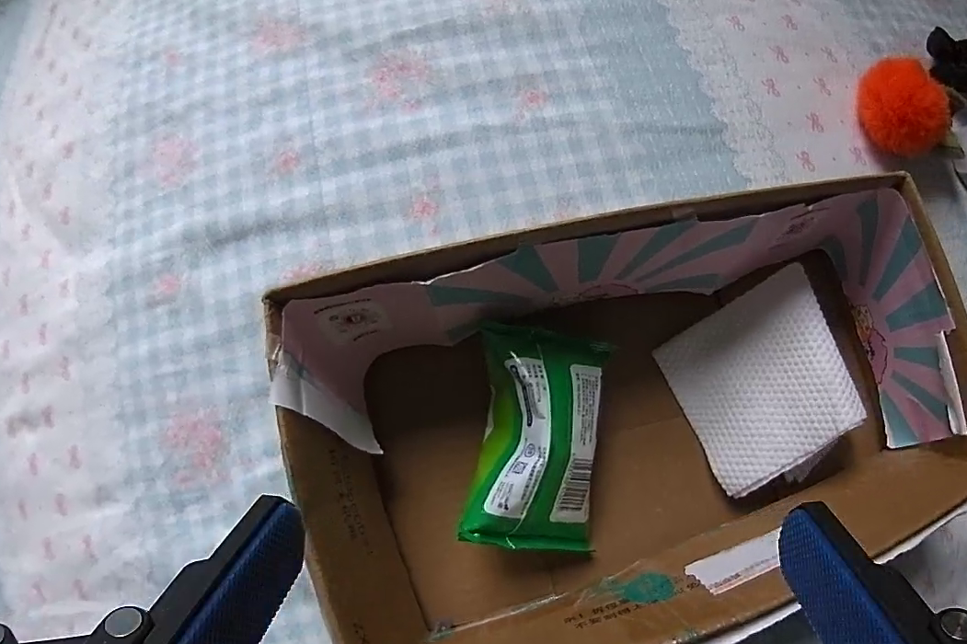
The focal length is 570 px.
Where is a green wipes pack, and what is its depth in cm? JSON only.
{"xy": [531, 487], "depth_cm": 25.1}
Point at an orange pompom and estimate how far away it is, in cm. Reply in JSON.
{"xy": [903, 113], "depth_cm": 30.8}
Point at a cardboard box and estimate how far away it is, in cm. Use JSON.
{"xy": [433, 620], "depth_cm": 27.1}
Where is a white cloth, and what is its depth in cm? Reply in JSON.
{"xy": [761, 379], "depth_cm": 28.8}
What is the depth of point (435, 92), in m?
0.338
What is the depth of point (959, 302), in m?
0.232
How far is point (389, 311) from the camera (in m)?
0.245
